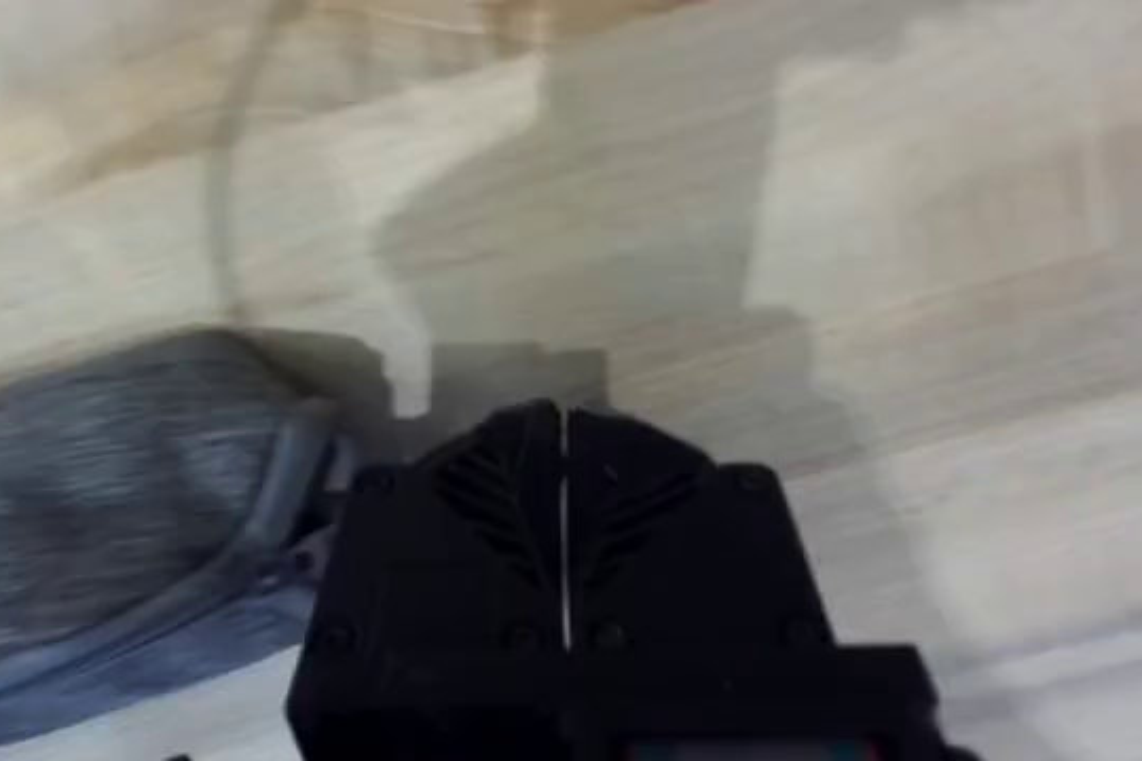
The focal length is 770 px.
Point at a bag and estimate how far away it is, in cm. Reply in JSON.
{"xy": [100, 540], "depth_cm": 18.2}
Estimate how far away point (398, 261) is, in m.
0.207
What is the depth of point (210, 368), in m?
0.206
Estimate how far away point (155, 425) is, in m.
0.192
